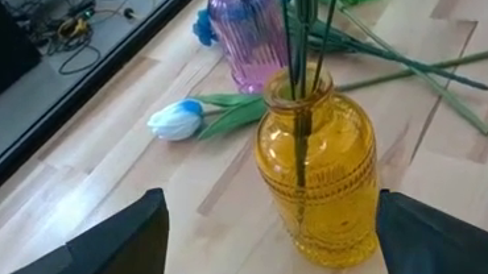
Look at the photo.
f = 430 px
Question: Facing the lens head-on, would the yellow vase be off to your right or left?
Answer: left

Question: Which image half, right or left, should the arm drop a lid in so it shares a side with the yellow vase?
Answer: right

